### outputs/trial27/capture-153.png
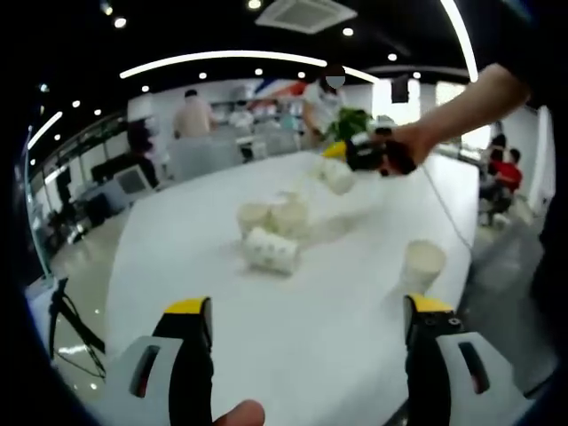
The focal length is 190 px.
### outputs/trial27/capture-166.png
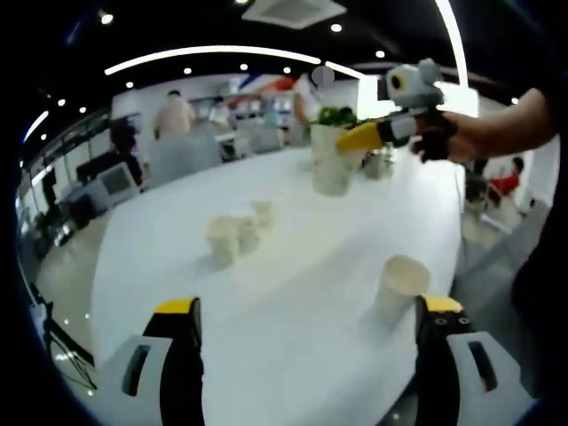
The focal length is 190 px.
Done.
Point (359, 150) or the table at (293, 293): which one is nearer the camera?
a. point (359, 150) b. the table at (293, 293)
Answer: a
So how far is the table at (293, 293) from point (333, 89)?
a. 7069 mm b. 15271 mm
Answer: a
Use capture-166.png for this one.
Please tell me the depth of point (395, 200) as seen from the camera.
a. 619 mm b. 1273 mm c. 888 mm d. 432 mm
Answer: a
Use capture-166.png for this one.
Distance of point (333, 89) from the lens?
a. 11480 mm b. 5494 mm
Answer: b
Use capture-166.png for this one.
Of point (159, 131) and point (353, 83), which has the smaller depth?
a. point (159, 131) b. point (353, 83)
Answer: a
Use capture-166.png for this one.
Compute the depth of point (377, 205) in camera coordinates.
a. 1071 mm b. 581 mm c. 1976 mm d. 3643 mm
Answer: b
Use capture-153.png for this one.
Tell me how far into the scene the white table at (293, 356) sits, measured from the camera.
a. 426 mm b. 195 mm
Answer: b
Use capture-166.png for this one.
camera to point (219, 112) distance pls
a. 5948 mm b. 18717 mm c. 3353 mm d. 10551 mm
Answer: c
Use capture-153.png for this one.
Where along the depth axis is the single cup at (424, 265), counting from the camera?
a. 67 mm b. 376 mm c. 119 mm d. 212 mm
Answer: d
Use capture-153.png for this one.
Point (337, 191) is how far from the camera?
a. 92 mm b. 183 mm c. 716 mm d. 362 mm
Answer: d
